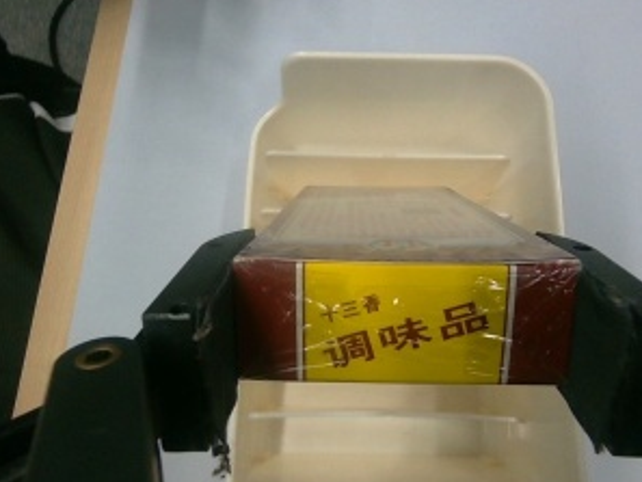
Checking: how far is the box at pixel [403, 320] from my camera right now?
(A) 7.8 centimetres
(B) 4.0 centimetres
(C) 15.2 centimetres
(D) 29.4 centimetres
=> (A) 7.8 centimetres
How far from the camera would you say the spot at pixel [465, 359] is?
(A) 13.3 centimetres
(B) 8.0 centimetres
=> (B) 8.0 centimetres
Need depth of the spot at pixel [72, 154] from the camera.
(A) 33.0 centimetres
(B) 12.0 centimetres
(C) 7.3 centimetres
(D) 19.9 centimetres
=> (A) 33.0 centimetres
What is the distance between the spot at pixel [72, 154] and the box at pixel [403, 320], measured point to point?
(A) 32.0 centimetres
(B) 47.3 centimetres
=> (A) 32.0 centimetres
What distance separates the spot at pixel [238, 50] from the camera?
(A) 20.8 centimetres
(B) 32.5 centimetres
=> (B) 32.5 centimetres
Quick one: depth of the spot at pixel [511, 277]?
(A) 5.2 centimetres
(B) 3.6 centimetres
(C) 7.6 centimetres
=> (C) 7.6 centimetres
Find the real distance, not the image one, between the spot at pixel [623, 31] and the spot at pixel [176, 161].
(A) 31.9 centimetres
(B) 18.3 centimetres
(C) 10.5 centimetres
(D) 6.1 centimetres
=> (A) 31.9 centimetres
